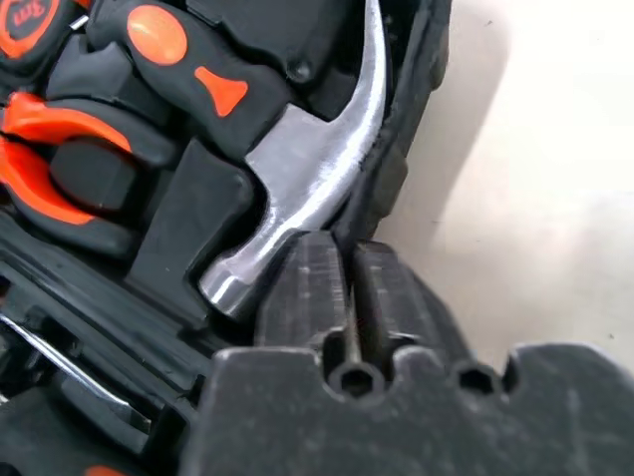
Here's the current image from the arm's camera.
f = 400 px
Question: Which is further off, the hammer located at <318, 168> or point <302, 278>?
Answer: The hammer located at <318, 168>.

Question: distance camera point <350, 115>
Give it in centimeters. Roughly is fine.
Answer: 10 centimeters.

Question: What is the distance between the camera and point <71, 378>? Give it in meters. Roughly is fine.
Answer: 0.13 meters.

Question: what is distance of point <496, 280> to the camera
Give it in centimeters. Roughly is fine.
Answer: 11 centimeters.

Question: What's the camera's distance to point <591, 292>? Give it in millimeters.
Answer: 103 millimeters.

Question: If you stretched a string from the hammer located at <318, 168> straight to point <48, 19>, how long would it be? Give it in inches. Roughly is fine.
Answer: 6 inches.

